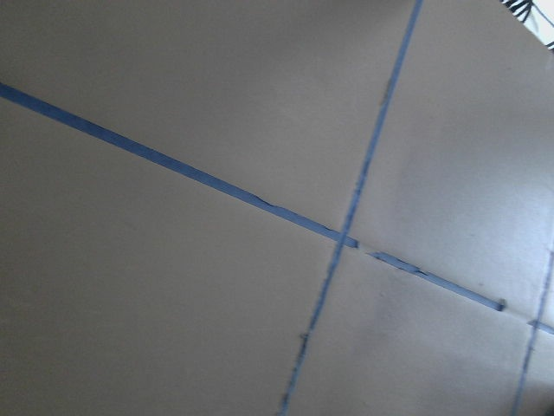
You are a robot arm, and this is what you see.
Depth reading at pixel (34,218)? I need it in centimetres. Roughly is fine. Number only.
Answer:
31
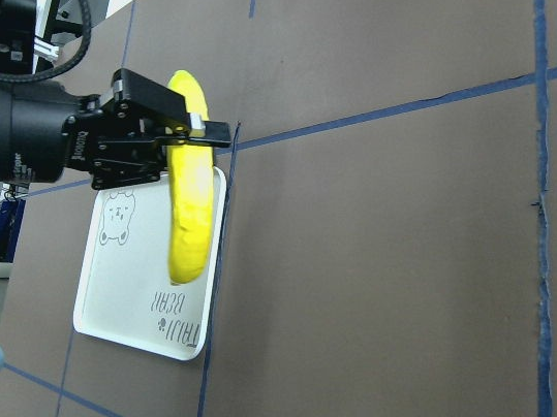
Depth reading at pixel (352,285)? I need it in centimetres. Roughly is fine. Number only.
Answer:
49
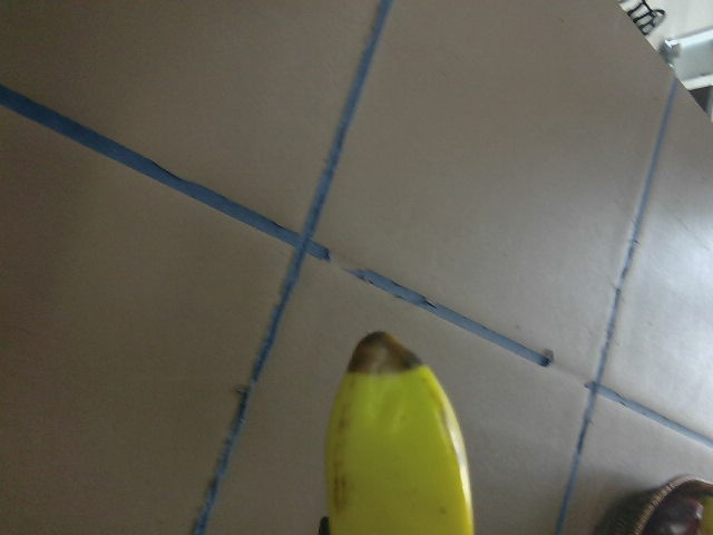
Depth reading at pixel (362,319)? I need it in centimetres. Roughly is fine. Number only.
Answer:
43
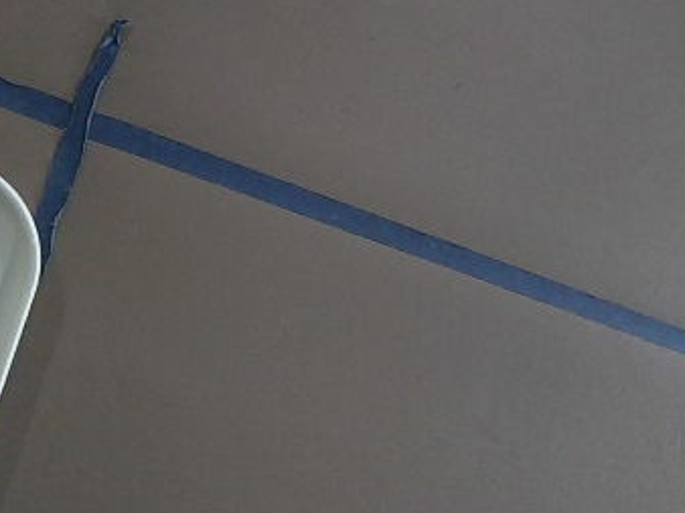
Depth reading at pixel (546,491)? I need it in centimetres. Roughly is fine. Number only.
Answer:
39
